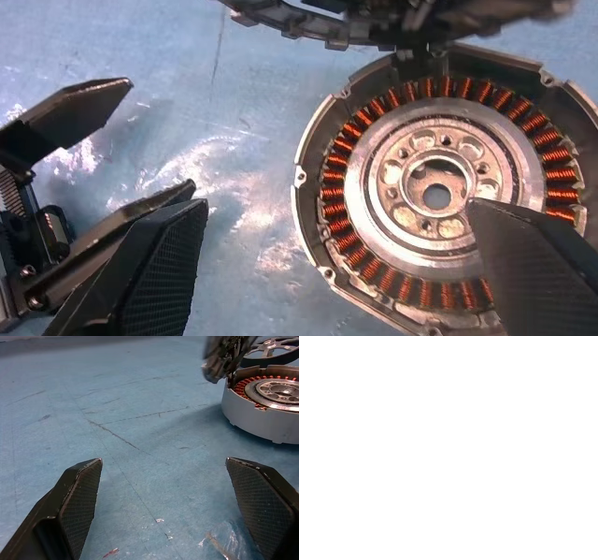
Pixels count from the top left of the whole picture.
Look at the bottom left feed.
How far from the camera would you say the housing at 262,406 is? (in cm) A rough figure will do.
14 cm

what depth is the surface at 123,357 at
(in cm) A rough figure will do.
34 cm

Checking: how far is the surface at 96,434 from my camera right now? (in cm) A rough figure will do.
16 cm

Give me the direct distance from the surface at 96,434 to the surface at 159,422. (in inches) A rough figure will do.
2 in

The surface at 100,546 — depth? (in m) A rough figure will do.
0.09 m

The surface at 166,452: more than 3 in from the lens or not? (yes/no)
Yes

